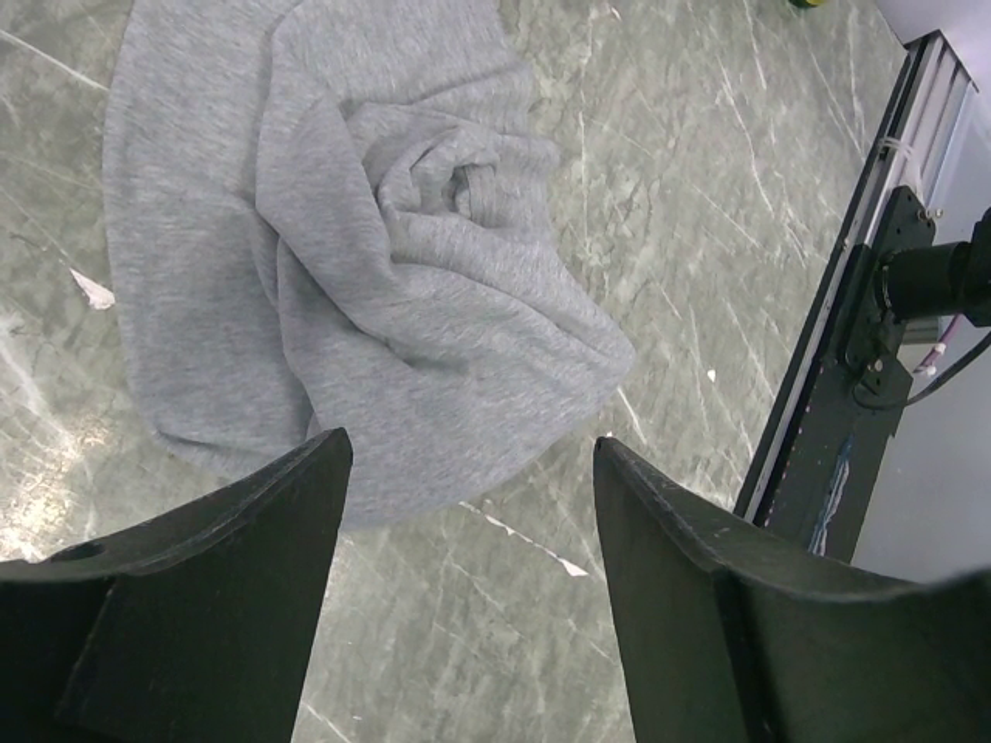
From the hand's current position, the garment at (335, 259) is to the left.
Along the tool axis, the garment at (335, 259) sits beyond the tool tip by 11.7 cm.
